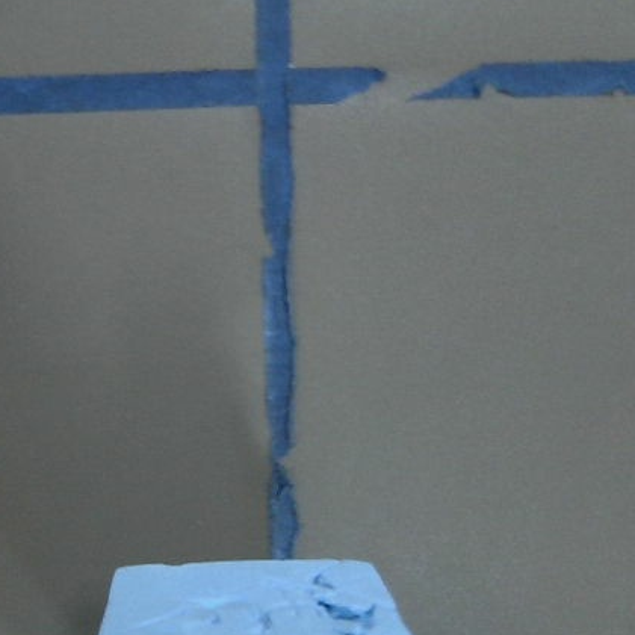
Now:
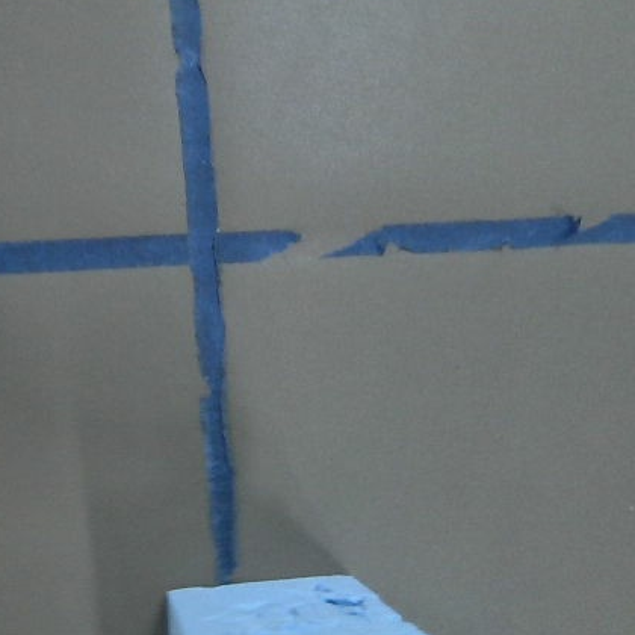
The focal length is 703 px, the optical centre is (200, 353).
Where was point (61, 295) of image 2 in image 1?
[109, 139]
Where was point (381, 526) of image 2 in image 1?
[463, 407]
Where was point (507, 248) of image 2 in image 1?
[620, 94]
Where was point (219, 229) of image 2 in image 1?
[292, 63]
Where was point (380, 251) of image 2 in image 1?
[476, 94]
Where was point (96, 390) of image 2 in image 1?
[148, 250]
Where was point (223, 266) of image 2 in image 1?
[294, 108]
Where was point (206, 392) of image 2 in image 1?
[269, 252]
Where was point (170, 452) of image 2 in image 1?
[231, 321]
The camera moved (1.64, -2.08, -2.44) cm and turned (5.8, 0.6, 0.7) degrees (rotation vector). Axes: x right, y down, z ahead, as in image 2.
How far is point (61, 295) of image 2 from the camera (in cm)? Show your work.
In image 1: (109, 139)
Lens distortion: small
Corrected for the turn = (109, 139) rotated by (-5.8, -0.6, -0.7) degrees = (102, 216)
Disparity in y = 216 - 295 = -79 px
Pixels from centre = 216 - 353 = -137 px
Depth = (focal length · move down - pixels from centre · move ahead) / disparity = (703 · (-2.08) - (-137) · (-2.44)) / (-79) = (-1462.24 - 334.28) / (-79) = -1796.52 / (-79) = 22.7 cm
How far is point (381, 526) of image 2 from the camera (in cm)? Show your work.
In image 1: (463, 407)
Lens distortion: small
Corrected for the turn = (463, 407) rotated by (-5.8, -0.6, -0.7) degrees = (459, 476)
Disparity in x = 459 - 381 = 78 px
Pixels from centre = 459 - 200 = 259 px
Depth = (focal length · move right - pixels from centre · move ahead) / disparity = (703 · 1.64 - 259 · (-2.44)) / 78 = (1152.92 - (-631.96)) / 78 = 1784.88 / 78 = 22.9 cm
